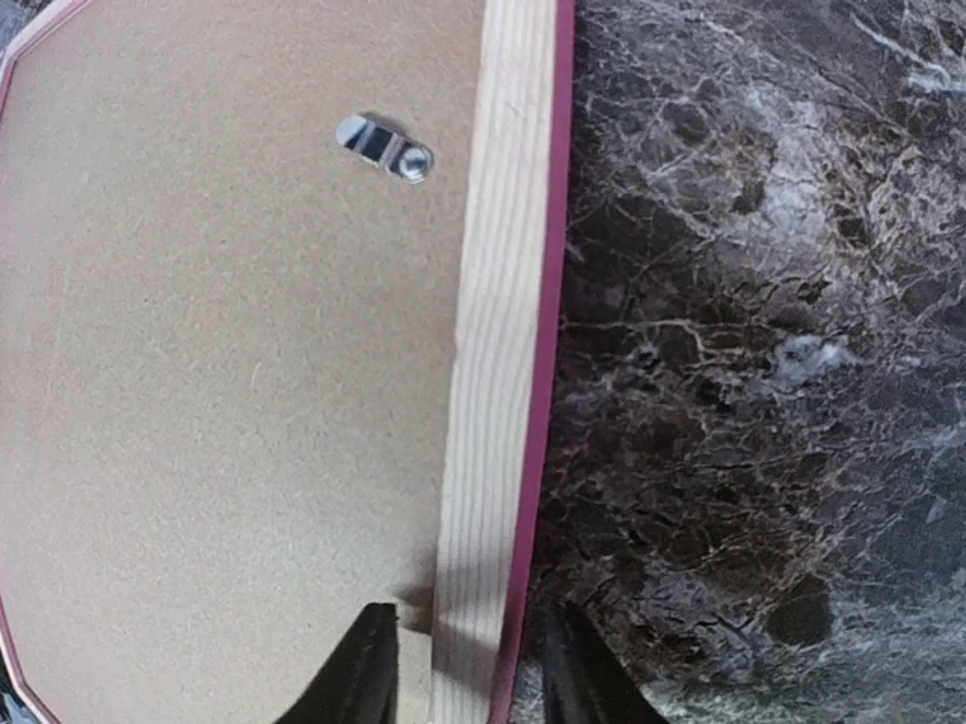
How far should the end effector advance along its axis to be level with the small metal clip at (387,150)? 2.2 inches.
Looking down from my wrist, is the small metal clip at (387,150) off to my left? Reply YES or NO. YES.
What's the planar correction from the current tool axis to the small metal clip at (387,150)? 0.7 inches to the left, 3.3 inches up.
